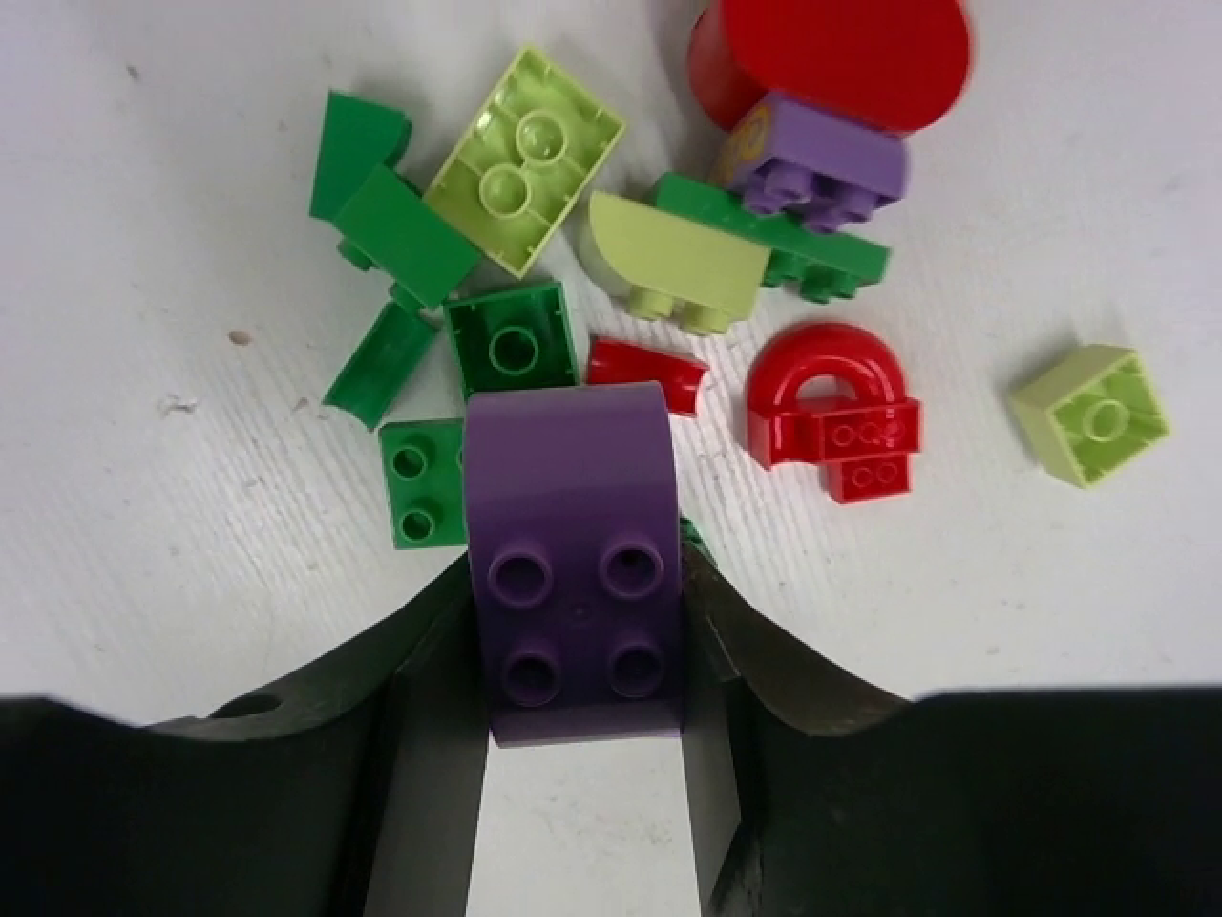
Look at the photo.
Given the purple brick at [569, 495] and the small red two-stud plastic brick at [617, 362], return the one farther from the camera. the small red two-stud plastic brick
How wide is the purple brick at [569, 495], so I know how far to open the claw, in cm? about 3.1 centimetres
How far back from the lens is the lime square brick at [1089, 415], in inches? about 8.9 inches
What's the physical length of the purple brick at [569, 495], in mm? about 57 millimetres
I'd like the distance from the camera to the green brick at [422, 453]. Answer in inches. about 8.1 inches
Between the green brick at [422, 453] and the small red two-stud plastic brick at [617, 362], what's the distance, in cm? about 6.1 centimetres
